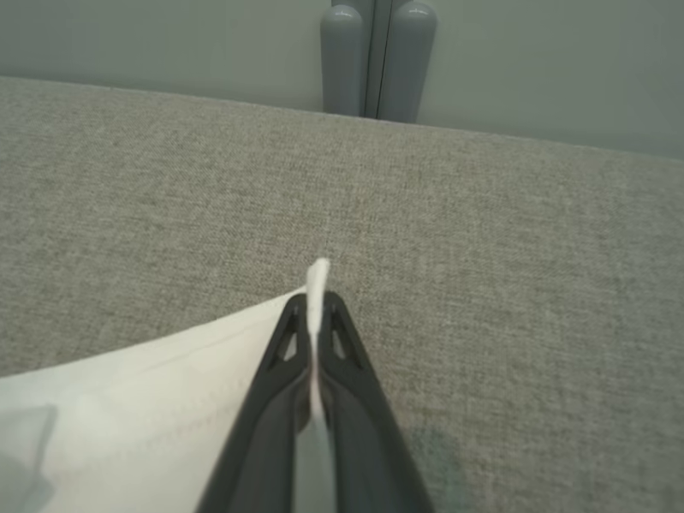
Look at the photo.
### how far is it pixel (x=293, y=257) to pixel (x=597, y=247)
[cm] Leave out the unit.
8.1

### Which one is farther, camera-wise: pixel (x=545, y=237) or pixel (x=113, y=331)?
pixel (x=545, y=237)

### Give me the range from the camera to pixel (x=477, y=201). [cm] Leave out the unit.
12.7

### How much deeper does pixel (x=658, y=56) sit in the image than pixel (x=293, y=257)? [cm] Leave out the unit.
25.6

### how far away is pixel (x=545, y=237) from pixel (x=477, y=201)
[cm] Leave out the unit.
2.1

